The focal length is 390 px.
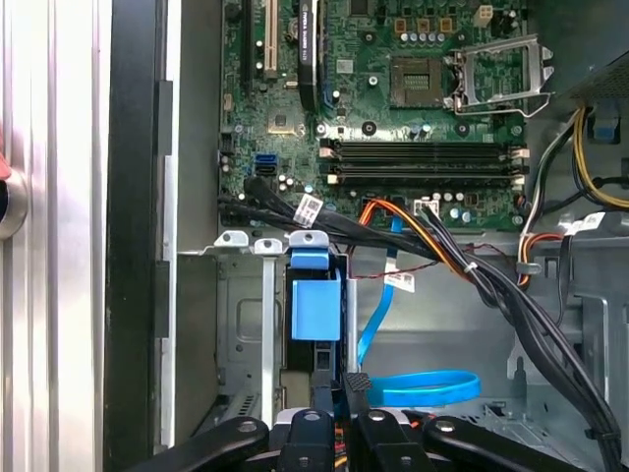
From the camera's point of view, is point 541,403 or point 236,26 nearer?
point 541,403

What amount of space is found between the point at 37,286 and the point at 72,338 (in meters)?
0.055

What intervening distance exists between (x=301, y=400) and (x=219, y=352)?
0.167 metres

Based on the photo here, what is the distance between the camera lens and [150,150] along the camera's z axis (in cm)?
15.7

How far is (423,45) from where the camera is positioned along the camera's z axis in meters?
0.314

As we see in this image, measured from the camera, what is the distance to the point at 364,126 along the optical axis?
313mm

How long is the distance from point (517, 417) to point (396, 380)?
20.1 centimetres

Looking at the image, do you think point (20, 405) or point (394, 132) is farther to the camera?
point (20, 405)

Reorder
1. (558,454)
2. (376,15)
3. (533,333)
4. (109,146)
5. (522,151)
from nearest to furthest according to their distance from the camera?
(109,146) → (533,333) → (558,454) → (522,151) → (376,15)

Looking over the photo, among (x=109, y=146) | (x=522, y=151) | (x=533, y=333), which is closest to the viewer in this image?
(x=109, y=146)

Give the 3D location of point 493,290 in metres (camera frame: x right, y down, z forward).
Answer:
(0.116, 0.032, 0.247)

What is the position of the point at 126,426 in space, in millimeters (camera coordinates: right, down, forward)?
(-75, 74, 155)

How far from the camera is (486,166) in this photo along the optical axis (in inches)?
11.98

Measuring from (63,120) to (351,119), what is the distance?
0.828 ft

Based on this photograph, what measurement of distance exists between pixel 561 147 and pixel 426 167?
0.107m

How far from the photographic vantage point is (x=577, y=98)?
0.281 m

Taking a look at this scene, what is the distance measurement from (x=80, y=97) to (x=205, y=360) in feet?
0.836

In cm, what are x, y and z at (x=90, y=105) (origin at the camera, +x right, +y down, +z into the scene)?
(-19.5, -11.9, 34.0)

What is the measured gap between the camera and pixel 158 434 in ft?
0.523

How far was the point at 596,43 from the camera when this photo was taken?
9.47 inches

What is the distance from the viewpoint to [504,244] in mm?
314

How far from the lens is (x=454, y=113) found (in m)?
0.312

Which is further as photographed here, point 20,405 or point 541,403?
point 20,405
